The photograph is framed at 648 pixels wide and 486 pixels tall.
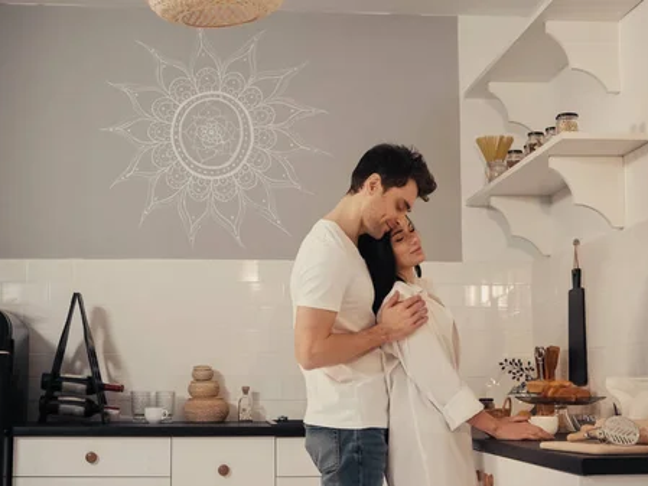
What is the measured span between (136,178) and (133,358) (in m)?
0.78

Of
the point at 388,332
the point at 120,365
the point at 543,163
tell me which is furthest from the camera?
the point at 120,365

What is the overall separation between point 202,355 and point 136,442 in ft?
2.17

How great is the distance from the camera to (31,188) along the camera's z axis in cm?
473

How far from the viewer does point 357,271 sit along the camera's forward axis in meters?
2.75

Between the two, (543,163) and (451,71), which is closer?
(543,163)

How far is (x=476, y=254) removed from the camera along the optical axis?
4814 millimetres

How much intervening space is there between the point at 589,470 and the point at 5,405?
245 centimetres

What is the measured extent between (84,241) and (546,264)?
6.47 ft

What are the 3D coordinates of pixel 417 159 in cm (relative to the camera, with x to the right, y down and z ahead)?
(24, -22, 287)

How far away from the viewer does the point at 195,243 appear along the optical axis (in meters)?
4.76

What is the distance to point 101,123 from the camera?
4.80 metres

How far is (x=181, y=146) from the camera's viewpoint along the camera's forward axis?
15.8 ft

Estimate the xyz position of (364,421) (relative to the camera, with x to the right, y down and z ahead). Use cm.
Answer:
(10, 43, 267)

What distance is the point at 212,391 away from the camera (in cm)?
450

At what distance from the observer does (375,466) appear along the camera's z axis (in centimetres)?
269

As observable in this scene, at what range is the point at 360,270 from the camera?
2.77m

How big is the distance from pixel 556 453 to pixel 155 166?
2677mm

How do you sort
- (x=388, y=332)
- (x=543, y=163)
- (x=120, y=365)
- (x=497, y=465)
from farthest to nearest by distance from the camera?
(x=120, y=365)
(x=543, y=163)
(x=497, y=465)
(x=388, y=332)

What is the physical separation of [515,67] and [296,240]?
3.87ft

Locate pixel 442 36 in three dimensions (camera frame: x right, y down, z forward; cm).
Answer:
(53, -93, 496)

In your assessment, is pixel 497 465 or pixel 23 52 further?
pixel 23 52

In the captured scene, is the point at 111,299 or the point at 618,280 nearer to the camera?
the point at 618,280
